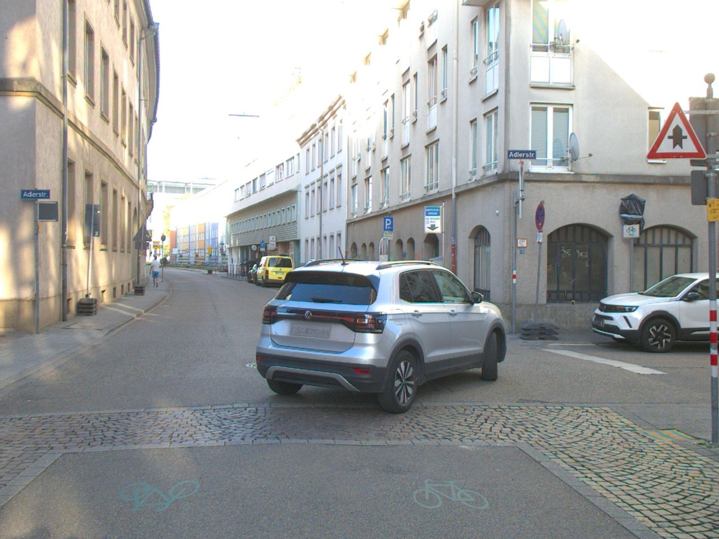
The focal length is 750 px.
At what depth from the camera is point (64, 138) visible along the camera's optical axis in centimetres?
1897

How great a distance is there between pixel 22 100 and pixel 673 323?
14448 mm

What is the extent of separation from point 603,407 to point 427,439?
107 inches

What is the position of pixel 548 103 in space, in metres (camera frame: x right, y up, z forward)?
(4.56, 3.81, 18.11)

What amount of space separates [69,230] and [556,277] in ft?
45.9

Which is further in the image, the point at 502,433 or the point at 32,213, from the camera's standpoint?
the point at 32,213

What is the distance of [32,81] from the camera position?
16273 millimetres

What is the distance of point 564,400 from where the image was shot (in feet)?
29.1

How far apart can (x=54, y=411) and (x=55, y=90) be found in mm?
11989

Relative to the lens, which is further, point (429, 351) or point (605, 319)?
point (605, 319)

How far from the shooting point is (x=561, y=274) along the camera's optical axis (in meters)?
22.5

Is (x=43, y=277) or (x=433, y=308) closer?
(x=433, y=308)

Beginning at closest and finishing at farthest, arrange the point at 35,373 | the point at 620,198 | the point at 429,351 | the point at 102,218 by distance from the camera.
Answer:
the point at 429,351, the point at 35,373, the point at 620,198, the point at 102,218

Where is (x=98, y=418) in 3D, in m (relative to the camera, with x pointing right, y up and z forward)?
(-2.72, -1.48, 7.79)

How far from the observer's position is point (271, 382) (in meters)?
8.60

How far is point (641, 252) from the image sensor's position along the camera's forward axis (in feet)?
61.5

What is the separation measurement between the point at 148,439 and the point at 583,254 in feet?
46.3

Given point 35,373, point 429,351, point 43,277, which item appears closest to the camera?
point 429,351

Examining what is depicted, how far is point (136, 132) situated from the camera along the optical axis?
37165 millimetres

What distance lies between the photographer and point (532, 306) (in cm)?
1805

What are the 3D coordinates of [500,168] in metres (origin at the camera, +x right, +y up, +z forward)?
(3.45, 2.34, 18.32)

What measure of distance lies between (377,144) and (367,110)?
296 centimetres

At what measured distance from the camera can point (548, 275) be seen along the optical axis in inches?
713
